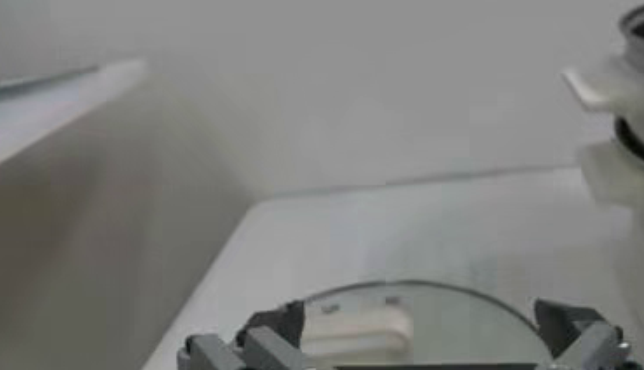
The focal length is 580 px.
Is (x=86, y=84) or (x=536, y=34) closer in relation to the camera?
(x=86, y=84)

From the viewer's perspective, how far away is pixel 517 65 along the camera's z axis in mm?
647

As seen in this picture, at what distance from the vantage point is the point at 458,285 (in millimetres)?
505

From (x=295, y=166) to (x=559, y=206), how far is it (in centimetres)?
33.1

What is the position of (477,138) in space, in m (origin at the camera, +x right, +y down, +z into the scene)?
(0.193, -0.057, 0.691)

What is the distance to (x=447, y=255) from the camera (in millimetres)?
555

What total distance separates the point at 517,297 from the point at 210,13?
47.3 cm

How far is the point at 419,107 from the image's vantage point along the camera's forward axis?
0.69 meters

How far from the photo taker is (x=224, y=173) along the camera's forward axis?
770mm

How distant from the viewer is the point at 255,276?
595 mm

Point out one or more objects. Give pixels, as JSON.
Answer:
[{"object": "cover", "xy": [404, 308]}]

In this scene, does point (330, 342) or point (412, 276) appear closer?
point (330, 342)

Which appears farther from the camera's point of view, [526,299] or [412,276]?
[412,276]

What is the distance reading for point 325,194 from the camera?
750 mm

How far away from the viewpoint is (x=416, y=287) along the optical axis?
0.51m

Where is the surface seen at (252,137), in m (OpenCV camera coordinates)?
(-0.086, -0.061, 0.744)

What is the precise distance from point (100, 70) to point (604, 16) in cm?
54.8

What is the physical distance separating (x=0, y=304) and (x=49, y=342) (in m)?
0.09
